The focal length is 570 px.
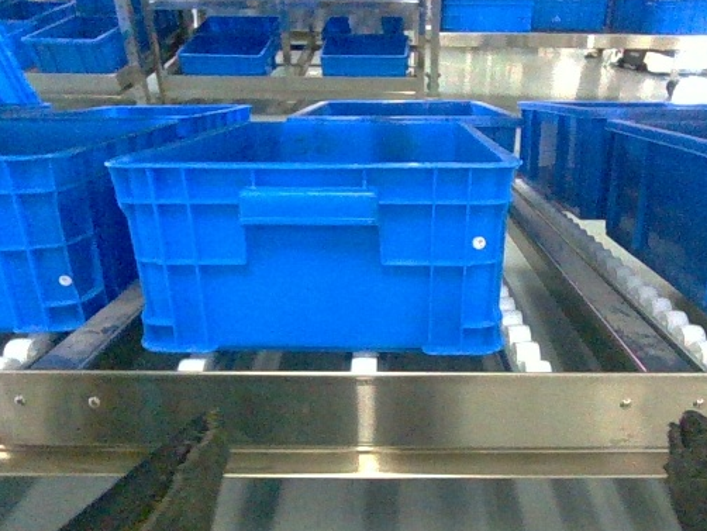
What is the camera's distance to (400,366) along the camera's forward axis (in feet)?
1.638

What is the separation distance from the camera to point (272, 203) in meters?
0.429

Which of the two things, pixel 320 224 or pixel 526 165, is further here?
pixel 526 165

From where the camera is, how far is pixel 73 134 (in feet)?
3.027

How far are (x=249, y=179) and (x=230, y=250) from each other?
6.1cm

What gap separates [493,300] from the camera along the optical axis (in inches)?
18.44

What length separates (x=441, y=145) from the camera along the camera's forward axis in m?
0.842

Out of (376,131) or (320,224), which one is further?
(376,131)

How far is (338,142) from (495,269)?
0.453 metres

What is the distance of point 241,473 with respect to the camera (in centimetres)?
42.2

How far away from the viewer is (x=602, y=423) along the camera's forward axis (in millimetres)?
408

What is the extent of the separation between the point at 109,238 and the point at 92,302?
7.2 cm

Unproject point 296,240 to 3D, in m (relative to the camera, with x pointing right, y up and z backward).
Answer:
(-0.044, 0.020, -0.453)

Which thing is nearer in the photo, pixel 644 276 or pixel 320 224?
pixel 320 224

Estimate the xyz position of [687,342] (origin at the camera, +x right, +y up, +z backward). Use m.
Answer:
(0.306, -0.071, -0.490)

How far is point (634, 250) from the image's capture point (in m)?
0.727

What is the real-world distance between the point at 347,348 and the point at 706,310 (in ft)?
1.243

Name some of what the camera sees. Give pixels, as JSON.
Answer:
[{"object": "rail", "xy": [382, 411]}]
